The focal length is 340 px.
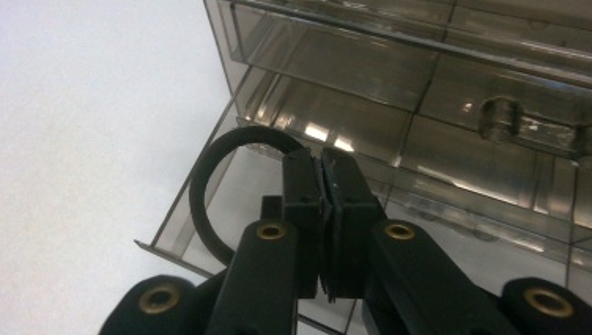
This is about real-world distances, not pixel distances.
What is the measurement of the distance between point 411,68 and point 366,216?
2.30 inches

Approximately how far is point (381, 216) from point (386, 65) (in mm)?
58

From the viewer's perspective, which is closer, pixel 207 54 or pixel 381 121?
pixel 381 121

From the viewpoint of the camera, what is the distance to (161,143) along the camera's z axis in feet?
0.690

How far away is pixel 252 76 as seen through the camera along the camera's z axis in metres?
0.153

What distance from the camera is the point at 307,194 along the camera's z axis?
0.082 metres

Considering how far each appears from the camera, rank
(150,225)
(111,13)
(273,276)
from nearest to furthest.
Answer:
(273,276) → (150,225) → (111,13)

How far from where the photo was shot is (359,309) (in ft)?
0.531

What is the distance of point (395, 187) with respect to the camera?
0.180 m

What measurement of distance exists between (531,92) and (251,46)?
0.308 ft

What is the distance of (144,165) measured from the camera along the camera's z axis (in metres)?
0.204

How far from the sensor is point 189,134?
213 millimetres

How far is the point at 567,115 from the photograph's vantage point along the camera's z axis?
0.102 metres

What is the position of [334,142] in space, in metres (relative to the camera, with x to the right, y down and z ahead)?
(0.023, -0.015, 0.204)

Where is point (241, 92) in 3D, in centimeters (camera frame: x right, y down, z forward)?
(-2.4, -3.3, 14.9)

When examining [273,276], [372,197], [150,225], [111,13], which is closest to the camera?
[273,276]

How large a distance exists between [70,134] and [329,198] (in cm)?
20.6

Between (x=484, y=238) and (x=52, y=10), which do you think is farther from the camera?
(x=52, y=10)

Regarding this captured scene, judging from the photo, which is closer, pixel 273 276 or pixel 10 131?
pixel 273 276

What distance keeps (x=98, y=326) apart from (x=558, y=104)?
20.5 centimetres

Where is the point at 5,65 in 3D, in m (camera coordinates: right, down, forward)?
(-0.222, -0.078, 0.249)

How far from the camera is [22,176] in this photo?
20.3 centimetres

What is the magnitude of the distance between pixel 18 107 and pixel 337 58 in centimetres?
23.6
